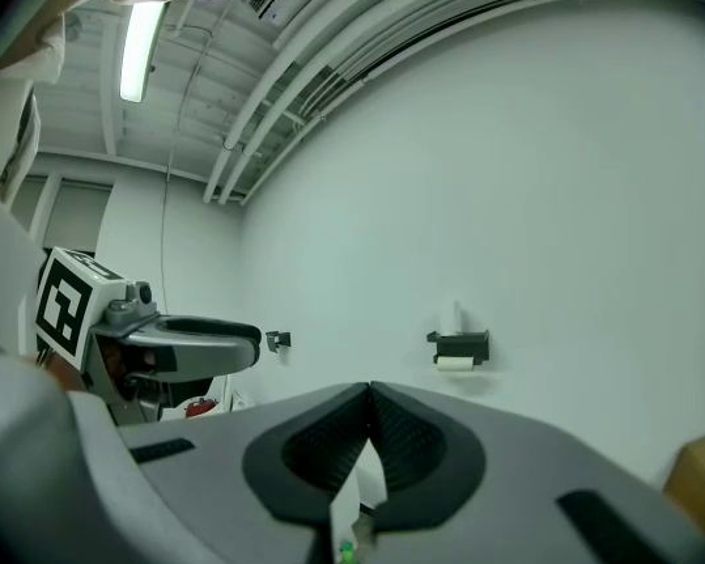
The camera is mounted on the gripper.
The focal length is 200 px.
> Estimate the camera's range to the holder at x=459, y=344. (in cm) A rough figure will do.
48 centimetres
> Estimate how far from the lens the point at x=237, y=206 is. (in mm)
2210 millimetres
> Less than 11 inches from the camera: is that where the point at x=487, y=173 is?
No
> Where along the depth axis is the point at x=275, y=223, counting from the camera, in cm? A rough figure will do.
149 centimetres
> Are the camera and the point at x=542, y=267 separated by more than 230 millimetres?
Yes
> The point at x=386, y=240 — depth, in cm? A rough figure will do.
75 centimetres
